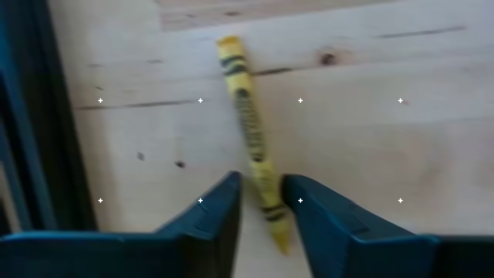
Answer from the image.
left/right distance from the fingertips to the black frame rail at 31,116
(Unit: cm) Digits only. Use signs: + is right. -9.6
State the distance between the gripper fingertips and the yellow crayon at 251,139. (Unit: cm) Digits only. 2.8
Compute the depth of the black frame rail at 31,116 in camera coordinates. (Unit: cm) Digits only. 9.7
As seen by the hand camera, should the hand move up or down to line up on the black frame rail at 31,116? up
